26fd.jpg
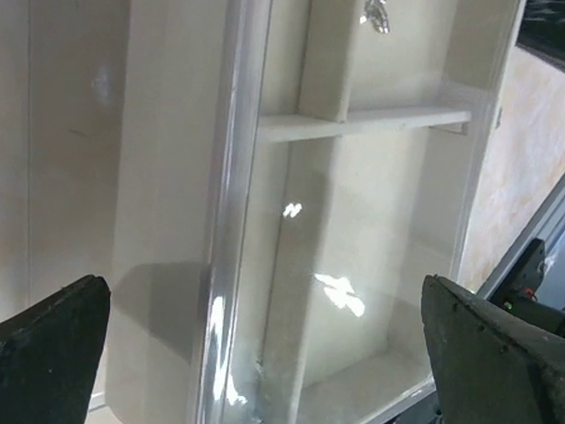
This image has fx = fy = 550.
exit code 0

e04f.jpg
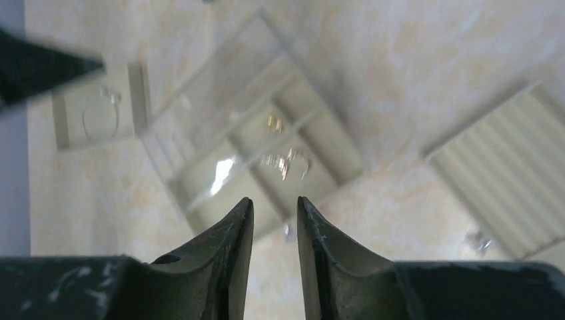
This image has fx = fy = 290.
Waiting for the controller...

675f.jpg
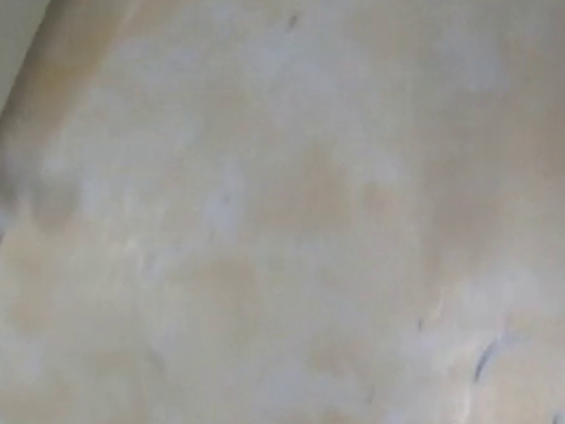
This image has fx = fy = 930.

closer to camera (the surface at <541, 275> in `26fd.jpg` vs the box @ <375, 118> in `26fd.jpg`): box @ <375, 118> in `26fd.jpg`
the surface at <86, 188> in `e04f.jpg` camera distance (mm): 592
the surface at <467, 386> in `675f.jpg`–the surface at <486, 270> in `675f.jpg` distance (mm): 36
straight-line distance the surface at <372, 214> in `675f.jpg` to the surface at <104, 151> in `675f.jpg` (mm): 80
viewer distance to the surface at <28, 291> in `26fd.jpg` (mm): 201
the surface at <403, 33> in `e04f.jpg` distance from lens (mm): 355
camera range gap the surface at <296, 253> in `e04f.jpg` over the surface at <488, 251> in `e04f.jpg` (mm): 91
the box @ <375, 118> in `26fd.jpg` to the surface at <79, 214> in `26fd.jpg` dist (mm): 116
